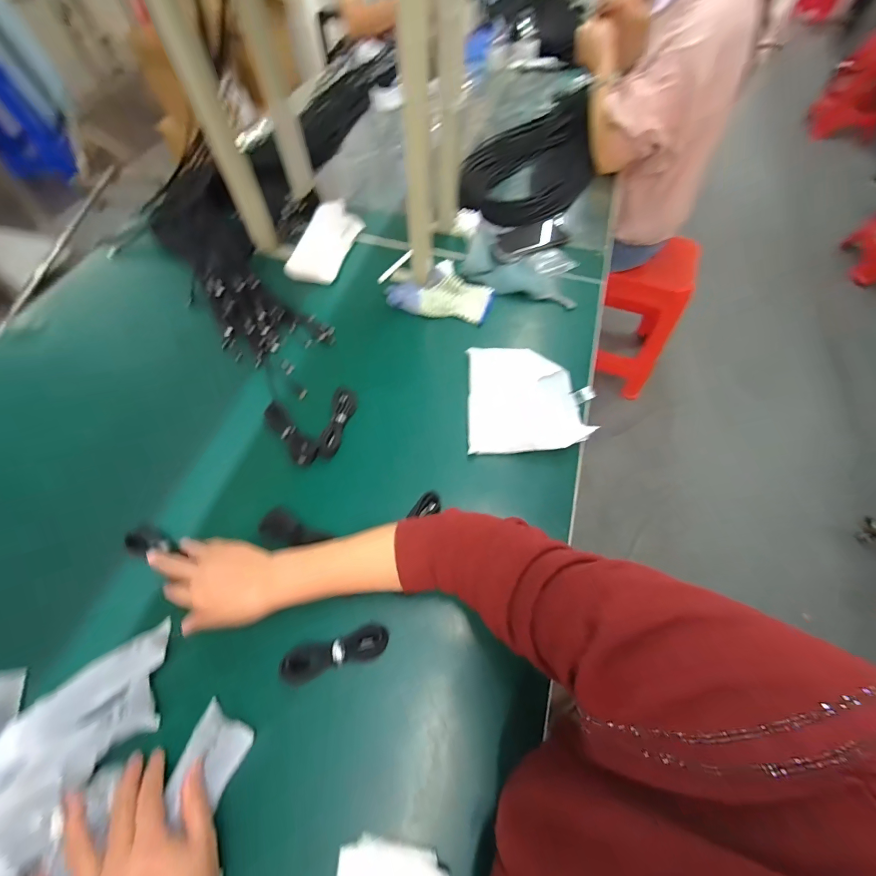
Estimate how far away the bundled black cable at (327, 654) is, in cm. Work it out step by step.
Opposite edges: (278, 672), (389, 634)
Real size ≈ 12.8 cm
Size in the image = √((389 − 278)² + (672 − 634)²) = 117 px
Focal length ≈ 370 px
Distance = focal length × real size ÷ size in the image = 370 × 12.8 ÷ 117 = 40.5 cm
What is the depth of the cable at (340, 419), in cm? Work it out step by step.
Opposite edges: (349, 389), (325, 459)
Real size ≈ 11.0 cm
Size in the image = √((349 − 325)² + (459 − 389)²) = 74 px
Distance = focal length × real size ÷ size in the image = 370 × 11.0 ÷ 74 = 55.0 cm
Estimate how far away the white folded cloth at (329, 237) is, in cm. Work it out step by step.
Opposite edges: (341, 200), (295, 280)
Real size ≈ 17.8 cm
Size in the image = √((341 − 295)² + (280 − 200)²) = 92 px
Distance = focal length × real size ÷ size in the image = 370 × 17.8 ÷ 92 = 71.6 cm
